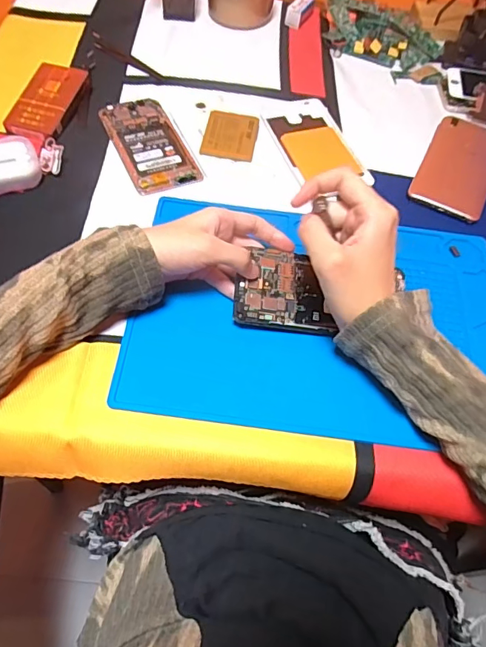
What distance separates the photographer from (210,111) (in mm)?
538

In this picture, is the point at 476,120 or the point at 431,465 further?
the point at 476,120

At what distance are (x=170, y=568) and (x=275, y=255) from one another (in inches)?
10.78

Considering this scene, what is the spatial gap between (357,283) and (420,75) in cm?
44.7

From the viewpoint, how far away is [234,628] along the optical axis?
0.30m

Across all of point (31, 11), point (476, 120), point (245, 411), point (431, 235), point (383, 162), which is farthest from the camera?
point (31, 11)

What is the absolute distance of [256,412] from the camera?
1.180 ft

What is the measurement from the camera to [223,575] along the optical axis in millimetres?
328

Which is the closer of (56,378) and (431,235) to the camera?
(56,378)

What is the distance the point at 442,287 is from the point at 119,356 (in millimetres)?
292

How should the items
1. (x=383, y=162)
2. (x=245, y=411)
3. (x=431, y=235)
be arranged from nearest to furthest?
(x=245, y=411) < (x=431, y=235) < (x=383, y=162)

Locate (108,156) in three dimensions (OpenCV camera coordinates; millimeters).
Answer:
(-142, -173, 489)

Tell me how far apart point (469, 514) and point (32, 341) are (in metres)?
0.35

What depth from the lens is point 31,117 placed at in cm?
49.5

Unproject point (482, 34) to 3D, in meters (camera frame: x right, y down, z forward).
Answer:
(0.291, -0.350, 0.619)

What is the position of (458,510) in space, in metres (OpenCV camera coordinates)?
(0.161, 0.141, 0.337)

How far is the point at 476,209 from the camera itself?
0.49 metres

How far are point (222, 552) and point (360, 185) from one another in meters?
0.29

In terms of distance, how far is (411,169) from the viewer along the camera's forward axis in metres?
0.52

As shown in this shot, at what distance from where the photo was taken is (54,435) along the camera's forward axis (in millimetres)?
316

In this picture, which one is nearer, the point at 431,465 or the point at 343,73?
the point at 431,465

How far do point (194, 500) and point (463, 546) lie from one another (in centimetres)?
81.8

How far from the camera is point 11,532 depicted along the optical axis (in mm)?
885
